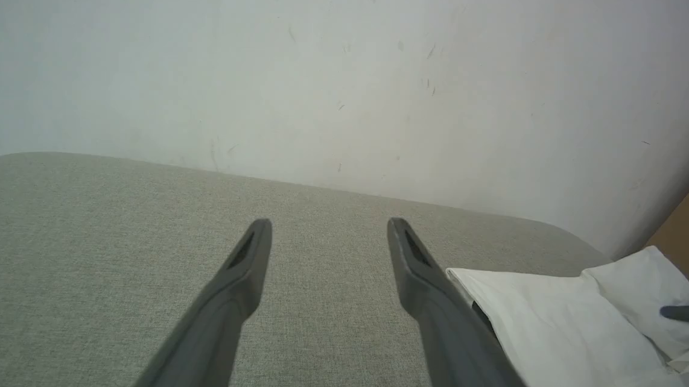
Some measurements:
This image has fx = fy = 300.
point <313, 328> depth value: 24.5 cm
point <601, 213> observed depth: 88.9 cm
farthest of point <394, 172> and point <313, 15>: Point <394, 172>
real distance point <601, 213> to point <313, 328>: 102.5 cm
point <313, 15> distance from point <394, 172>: 36.4 cm
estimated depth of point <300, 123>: 60.0 cm
